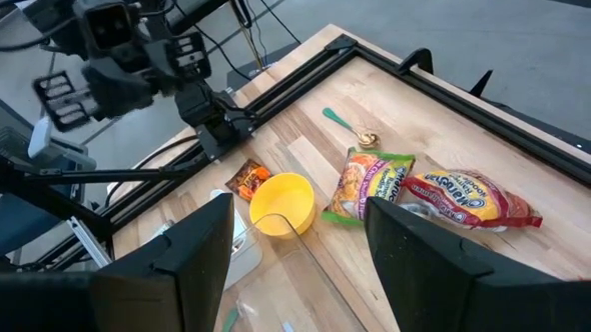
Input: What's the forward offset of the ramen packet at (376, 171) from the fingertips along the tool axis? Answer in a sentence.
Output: Moving straight along its axis, the tool tip reaches the level of the ramen packet at (376, 171) after 0.384 meters.
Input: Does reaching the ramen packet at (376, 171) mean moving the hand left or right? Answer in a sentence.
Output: In the photo, the ramen packet at (376, 171) is found to the right of the gripper.
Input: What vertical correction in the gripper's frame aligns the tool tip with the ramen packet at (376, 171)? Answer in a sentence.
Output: In the tool frame, the vertical correction needed to align with the ramen packet at (376, 171) is 0.156 meters down.
